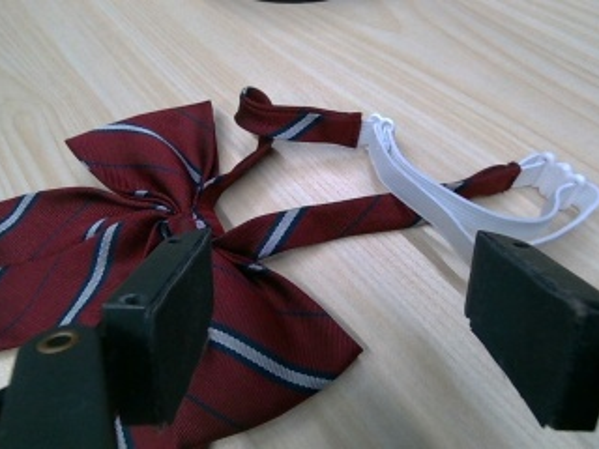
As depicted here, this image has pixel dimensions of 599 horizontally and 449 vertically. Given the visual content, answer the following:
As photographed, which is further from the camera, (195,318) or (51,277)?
(51,277)

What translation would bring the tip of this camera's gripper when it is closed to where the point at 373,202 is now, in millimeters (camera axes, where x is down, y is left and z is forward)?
(-14, -16, 27)

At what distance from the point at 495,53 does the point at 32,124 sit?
0.710 ft

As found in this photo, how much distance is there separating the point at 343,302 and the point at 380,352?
0.064ft

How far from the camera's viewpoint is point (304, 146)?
0.167 meters

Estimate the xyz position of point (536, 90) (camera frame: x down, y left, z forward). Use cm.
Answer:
(-5.5, -9.8, 16.7)

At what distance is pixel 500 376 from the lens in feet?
0.384

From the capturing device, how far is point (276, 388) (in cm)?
11.7

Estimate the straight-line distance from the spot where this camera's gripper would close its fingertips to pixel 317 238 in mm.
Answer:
27

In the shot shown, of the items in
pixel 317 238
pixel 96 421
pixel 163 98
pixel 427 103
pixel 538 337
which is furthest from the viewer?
pixel 163 98

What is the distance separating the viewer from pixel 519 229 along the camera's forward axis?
0.132 metres

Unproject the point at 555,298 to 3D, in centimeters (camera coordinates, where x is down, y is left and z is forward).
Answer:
(1.2, -4.2, 6.7)

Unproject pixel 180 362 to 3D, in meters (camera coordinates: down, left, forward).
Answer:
(0.025, 0.022, 0.074)

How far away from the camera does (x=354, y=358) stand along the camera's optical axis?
122mm

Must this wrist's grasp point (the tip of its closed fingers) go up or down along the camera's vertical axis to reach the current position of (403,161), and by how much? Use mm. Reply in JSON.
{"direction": "up", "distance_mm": 28}

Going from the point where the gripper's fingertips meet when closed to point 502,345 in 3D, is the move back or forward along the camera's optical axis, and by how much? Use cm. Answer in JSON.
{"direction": "back", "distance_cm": 3.1}

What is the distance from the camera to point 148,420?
0.216 ft

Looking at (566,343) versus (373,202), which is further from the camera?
(373,202)

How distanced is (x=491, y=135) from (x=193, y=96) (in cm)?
13.1

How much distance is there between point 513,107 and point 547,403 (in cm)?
13.1

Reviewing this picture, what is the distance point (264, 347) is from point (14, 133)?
164 mm

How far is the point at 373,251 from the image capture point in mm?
140

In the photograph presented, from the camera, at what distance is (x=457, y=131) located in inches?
6.37

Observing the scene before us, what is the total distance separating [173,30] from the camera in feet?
0.706

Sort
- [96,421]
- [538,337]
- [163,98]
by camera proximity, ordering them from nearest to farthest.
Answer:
[96,421] → [538,337] → [163,98]

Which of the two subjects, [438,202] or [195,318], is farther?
[438,202]

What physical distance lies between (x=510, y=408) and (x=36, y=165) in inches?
8.00
